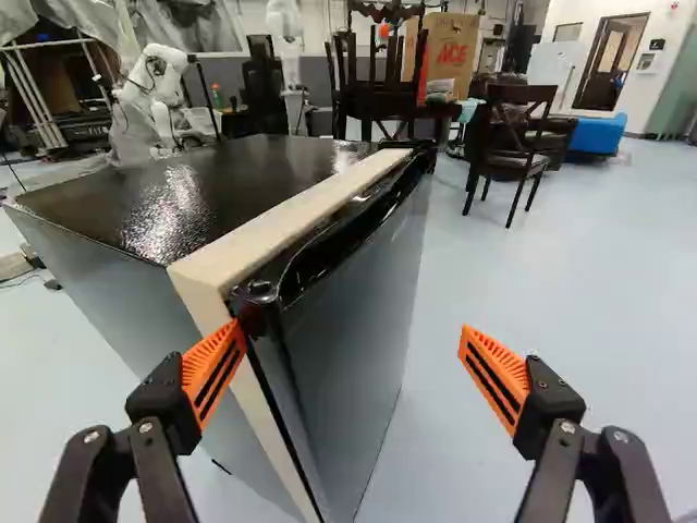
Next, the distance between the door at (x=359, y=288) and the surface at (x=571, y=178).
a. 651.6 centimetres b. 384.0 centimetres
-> b.
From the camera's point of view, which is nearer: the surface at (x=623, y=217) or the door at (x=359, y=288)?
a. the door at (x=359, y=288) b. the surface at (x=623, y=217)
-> a.
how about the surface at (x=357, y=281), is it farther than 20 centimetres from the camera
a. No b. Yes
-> b.
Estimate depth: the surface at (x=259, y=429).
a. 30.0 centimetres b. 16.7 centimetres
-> a.
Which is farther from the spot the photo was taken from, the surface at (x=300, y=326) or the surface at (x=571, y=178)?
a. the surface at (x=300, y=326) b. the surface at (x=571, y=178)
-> b.
